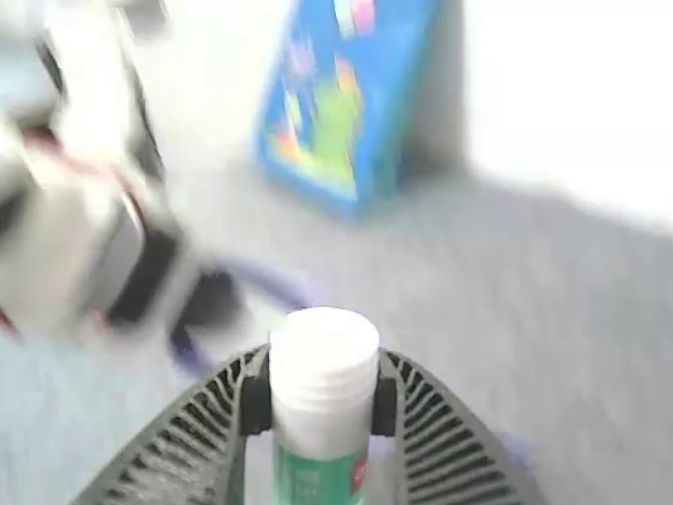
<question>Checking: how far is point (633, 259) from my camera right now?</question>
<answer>46.3cm</answer>
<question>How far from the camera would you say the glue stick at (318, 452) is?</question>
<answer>12.4cm</answer>
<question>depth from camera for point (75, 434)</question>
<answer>41.2cm</answer>
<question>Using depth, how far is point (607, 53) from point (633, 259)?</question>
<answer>17.6cm</answer>
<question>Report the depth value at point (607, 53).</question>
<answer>47.6cm</answer>
